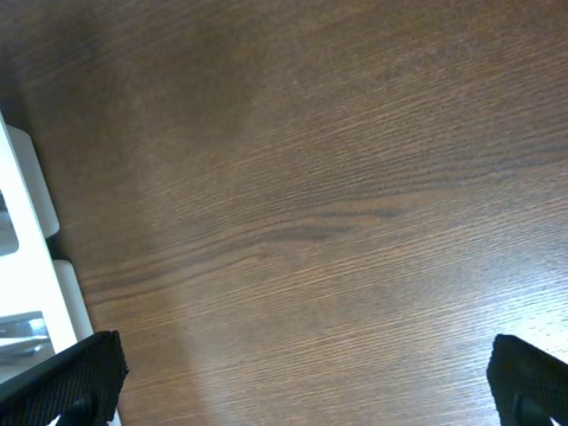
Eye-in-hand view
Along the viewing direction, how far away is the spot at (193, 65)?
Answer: Approximately 0.273 m
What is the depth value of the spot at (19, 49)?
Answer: Approximately 0.298 m
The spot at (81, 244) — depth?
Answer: Approximately 0.306 m
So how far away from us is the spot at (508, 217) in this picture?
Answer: Approximately 0.242 m
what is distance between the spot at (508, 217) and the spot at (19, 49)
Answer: Approximately 0.373 m
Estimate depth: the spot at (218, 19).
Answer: Approximately 0.265 m
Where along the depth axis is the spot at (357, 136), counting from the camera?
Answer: Approximately 0.256 m
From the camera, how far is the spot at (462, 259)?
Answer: Approximately 0.251 m
